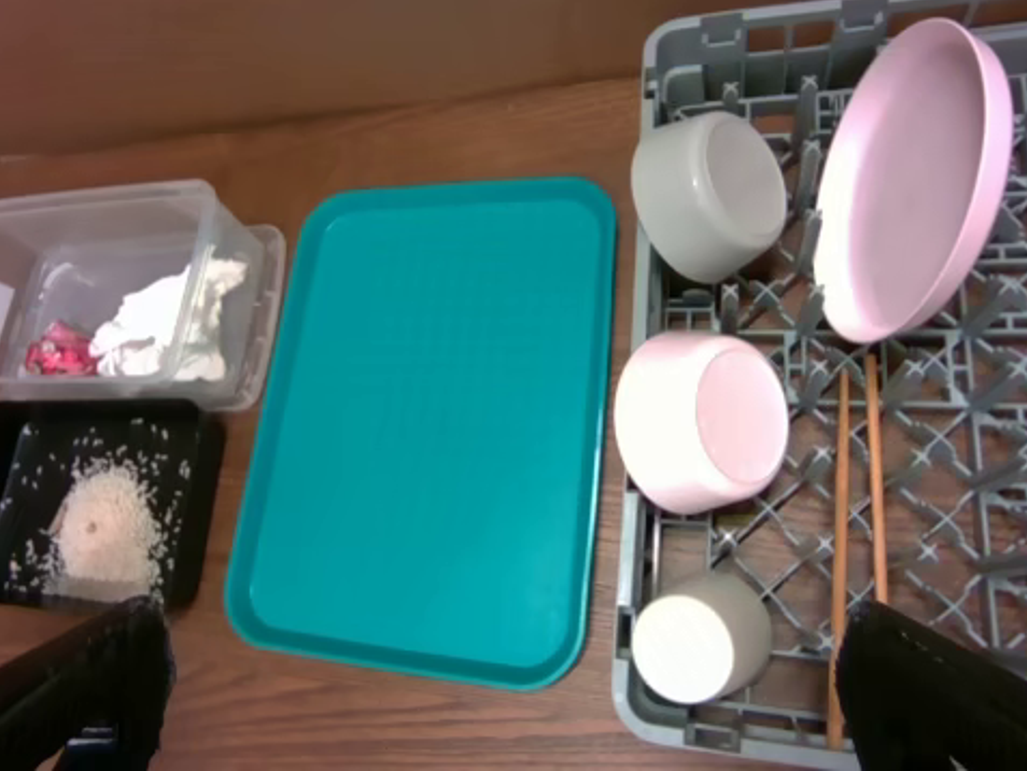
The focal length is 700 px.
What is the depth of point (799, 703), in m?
0.44
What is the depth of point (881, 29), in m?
0.49
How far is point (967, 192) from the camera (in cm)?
34.6
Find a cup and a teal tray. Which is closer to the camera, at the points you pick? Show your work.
Cup: pixel (707, 169), depth: about 43.7 cm
Teal tray: pixel (414, 533), depth: about 55.8 cm
Compare the depths: 43.7 < 55.8
Answer: cup
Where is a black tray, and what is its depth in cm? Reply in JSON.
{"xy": [31, 436], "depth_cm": 70.7}
